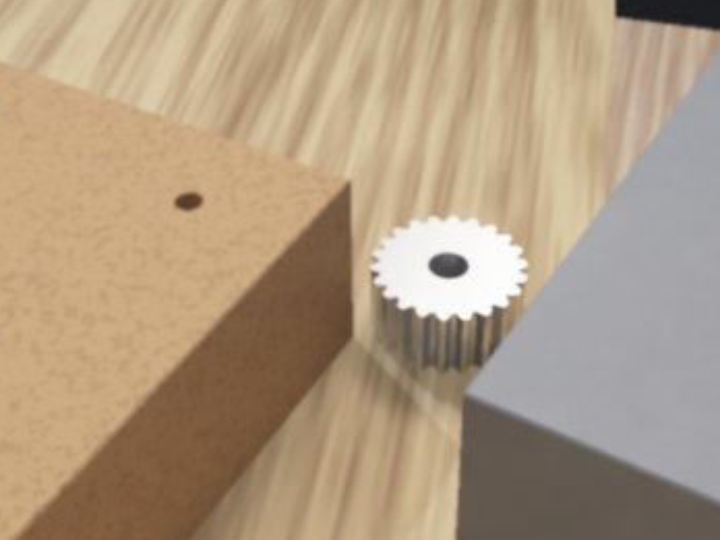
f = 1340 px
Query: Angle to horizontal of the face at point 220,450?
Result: 90°
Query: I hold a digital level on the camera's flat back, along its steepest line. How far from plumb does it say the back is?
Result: 41°
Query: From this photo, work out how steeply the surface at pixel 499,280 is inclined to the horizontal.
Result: 0°
